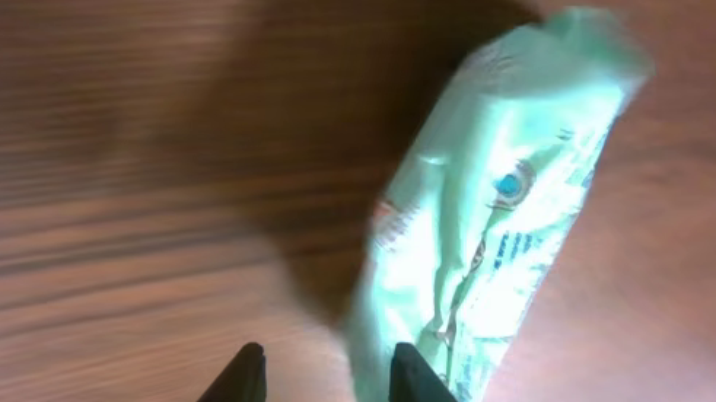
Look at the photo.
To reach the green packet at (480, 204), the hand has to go right.
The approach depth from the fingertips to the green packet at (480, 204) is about 3 centimetres.
